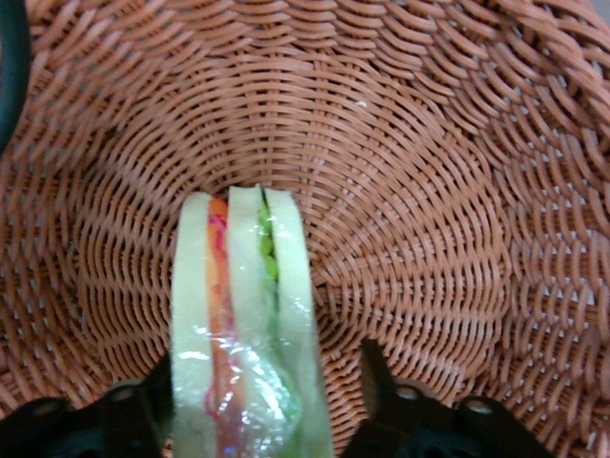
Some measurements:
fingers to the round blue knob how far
round blue knob not found
Point to the sandwich, then give the depth in centimetres.
x=246, y=324, 12.6 cm
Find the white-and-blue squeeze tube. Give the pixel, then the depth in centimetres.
not in frame
